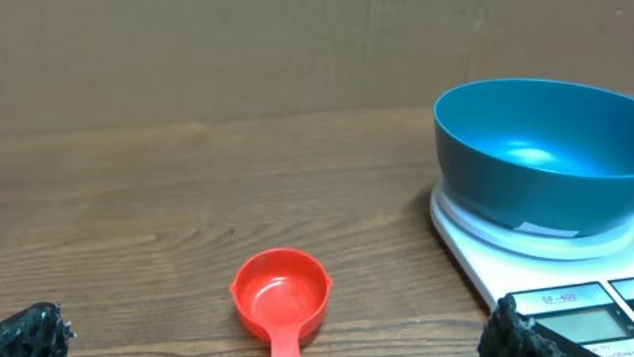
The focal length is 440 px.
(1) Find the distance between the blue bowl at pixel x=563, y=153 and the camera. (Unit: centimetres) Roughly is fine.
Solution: Approx. 38cm
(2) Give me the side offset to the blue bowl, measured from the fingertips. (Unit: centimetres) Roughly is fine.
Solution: Right: 25cm
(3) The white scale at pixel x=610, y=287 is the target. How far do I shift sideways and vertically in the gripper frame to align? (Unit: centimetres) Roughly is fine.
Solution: Right: 22cm; down: 12cm
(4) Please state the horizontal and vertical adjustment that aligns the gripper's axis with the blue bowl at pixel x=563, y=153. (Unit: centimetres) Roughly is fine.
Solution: Right: 25cm; down: 8cm
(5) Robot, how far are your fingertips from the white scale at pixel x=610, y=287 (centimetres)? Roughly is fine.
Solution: Approx. 29cm
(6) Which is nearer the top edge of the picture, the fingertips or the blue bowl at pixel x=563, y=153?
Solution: The blue bowl at pixel x=563, y=153
